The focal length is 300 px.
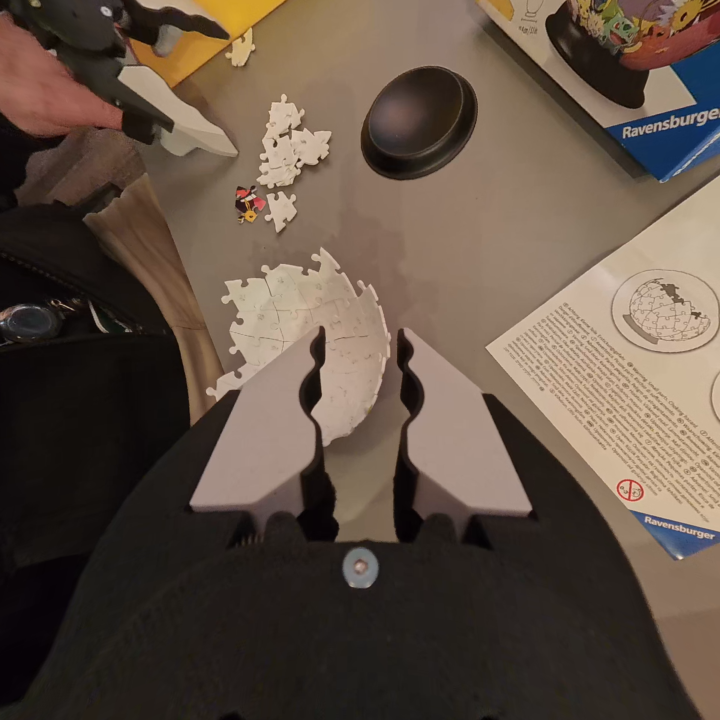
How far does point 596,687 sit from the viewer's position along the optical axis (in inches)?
1.52

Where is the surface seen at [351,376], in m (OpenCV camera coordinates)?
(-0.006, 0.011, 0.197)

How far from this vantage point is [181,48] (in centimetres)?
31.0

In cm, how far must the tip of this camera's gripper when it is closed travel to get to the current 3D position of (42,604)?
24.8

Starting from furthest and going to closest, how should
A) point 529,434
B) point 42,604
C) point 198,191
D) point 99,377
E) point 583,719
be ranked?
point 198,191 → point 99,377 → point 42,604 → point 529,434 → point 583,719

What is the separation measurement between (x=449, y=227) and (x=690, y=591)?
25.2 cm

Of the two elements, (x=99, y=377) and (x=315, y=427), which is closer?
(x=315, y=427)

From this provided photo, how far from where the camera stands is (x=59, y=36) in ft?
0.680

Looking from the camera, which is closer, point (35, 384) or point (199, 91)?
point (35, 384)

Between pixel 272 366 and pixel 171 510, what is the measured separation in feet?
0.169

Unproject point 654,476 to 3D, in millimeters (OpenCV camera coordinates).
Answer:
(163, 64, 167)

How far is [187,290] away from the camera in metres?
0.327

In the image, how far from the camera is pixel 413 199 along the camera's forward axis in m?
0.235

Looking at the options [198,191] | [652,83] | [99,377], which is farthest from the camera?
[198,191]

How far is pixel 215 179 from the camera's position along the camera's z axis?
0.306m

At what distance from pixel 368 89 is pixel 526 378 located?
0.272 metres

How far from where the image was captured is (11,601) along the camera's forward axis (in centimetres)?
16.7

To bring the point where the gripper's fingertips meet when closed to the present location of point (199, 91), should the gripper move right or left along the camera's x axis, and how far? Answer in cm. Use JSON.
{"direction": "left", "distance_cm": 17.5}

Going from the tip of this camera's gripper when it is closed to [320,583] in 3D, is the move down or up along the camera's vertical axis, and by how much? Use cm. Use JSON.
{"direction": "down", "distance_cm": 5.0}

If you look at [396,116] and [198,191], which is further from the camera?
[198,191]

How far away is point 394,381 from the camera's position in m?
0.222

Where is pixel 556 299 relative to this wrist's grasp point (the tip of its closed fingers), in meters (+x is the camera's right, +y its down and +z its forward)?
(0.126, -0.024, 0.042)

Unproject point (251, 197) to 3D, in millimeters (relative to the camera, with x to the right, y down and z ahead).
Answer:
(-102, -152, 283)

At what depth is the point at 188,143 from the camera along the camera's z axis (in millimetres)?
283

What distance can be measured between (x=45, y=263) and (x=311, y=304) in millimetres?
209

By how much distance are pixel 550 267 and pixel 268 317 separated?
196mm

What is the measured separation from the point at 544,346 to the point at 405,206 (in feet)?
0.477
